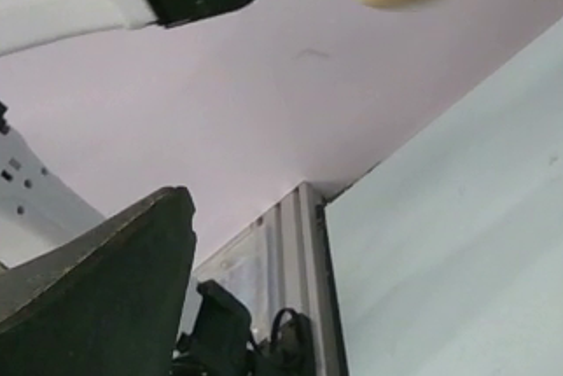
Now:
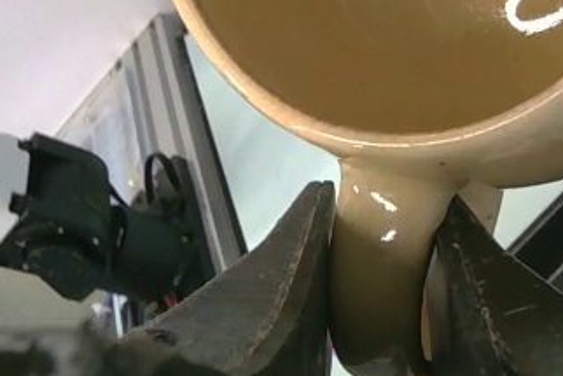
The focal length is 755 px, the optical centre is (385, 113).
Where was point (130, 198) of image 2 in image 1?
[257, 343]
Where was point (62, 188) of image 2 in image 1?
[212, 324]
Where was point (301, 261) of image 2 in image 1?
on the gripper
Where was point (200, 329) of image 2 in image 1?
on the gripper
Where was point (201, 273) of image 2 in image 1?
out of view
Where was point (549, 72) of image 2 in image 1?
out of view
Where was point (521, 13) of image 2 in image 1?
out of view
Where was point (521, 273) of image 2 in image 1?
on the gripper
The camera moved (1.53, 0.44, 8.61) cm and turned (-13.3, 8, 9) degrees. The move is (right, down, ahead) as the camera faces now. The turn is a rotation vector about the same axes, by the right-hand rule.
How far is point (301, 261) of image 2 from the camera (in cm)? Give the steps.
Match in image 1: it moves with the camera, so can't triangulate
Depth ≈ 10.2 cm
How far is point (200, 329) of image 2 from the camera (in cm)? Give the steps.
Match in image 1: it moves with the camera, so can't triangulate
Depth ≈ 7.8 cm
